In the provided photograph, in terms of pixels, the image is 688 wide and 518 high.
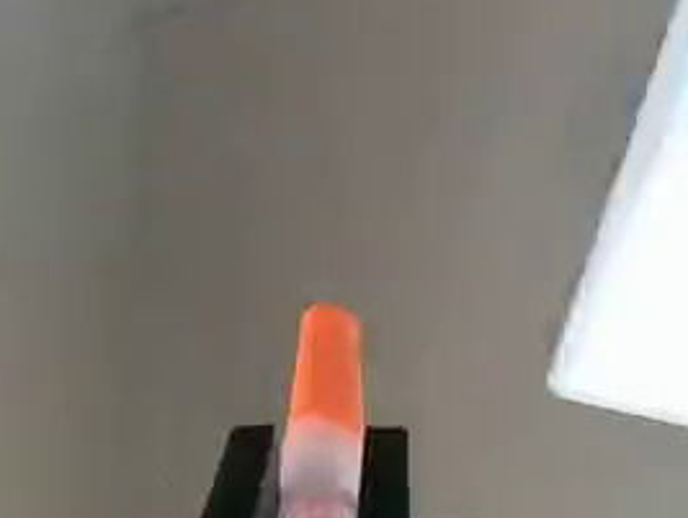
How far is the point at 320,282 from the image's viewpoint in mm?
389

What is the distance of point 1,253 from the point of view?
41.0 cm

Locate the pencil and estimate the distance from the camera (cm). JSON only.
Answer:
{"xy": [320, 421], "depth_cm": 16.3}

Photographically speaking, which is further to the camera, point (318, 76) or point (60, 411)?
point (60, 411)

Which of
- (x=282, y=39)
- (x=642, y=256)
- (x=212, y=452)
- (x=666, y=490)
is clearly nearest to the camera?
(x=282, y=39)

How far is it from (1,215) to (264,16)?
145 millimetres

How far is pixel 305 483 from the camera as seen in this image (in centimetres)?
15.6

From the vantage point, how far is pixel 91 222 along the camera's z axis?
39.2cm

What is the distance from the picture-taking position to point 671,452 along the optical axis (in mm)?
410

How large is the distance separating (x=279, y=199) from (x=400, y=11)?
0.294ft

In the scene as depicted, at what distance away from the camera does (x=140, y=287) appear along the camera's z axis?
0.41 meters

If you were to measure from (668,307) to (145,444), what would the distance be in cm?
23.9

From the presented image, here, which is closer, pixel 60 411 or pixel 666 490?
pixel 666 490

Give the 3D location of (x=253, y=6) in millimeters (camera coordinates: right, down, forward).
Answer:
(-30, -83, 323)

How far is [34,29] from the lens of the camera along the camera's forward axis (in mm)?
343

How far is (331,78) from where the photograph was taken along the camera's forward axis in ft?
1.09

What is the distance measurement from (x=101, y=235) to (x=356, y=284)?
10.1 cm

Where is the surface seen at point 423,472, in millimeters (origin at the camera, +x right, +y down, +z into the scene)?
(35, 90, 443)
